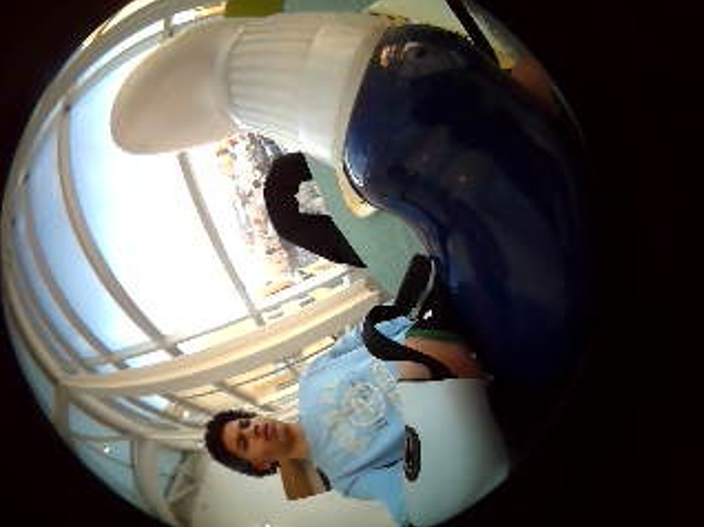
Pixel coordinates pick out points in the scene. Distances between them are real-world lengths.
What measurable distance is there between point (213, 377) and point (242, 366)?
302 mm

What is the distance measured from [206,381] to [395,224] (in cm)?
184.5

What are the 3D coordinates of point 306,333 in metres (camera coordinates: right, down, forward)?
(-0.366, 0.607, 1.383)

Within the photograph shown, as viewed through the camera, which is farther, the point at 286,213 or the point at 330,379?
the point at 286,213

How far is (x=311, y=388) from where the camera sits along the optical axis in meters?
0.474

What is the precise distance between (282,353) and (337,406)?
1.148m

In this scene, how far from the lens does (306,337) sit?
4.589ft

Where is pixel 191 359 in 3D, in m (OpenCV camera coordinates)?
(-1.383, 0.940, 0.989)

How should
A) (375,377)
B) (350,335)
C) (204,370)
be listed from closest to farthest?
(375,377), (350,335), (204,370)

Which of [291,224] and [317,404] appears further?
[291,224]

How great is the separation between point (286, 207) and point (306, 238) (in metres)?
0.178

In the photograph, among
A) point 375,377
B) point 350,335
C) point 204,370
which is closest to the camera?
point 375,377

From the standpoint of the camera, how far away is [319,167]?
1.307 ft

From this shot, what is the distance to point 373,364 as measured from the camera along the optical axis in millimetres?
443

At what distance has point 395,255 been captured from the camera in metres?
0.329

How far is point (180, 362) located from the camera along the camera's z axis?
919 millimetres

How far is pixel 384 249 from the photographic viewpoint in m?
0.349

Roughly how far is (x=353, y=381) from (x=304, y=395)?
18.4cm

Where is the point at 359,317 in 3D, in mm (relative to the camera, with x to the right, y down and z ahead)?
(88, 534, 1682)

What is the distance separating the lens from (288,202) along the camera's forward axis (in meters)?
0.738

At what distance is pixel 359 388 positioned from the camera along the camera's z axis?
0.408 m

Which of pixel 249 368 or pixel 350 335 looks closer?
pixel 350 335

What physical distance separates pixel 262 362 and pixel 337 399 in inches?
47.19
